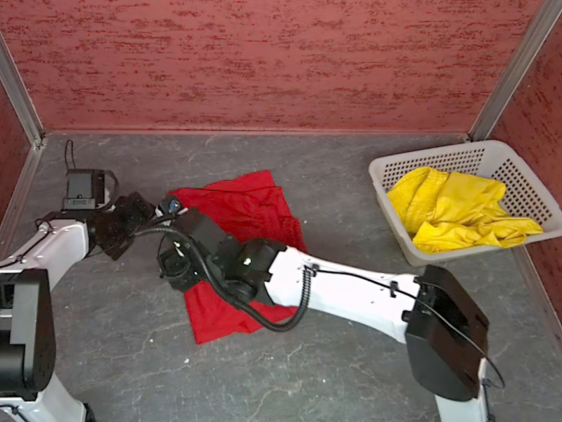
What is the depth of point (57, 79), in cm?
114.5
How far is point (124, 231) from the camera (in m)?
0.86
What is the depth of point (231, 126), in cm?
126.4
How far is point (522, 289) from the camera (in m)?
0.97
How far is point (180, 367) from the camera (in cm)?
85.6
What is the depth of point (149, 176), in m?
1.15
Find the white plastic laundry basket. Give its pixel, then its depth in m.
(494, 162), 1.094 m
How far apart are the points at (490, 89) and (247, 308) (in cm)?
94.1
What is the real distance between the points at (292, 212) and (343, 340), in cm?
31.0
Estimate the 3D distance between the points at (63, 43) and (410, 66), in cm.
81.4
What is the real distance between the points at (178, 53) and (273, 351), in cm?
67.9
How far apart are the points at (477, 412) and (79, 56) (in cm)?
102.0
